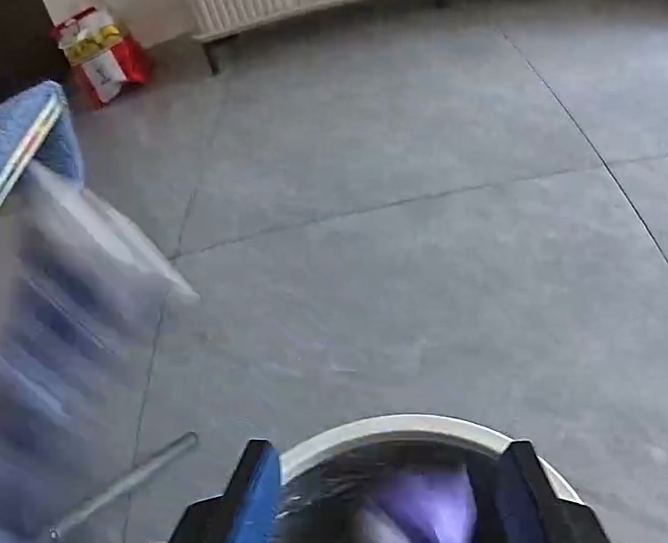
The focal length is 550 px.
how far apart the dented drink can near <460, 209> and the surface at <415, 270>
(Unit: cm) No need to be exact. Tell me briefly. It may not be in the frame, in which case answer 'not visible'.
not visible
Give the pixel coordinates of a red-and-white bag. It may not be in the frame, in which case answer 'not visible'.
<100, 51>
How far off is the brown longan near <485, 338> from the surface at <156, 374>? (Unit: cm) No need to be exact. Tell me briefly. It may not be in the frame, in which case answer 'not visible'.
not visible
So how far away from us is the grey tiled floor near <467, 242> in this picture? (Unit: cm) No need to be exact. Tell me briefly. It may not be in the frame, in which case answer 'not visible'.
Roughly 81 cm from the viewpoint.
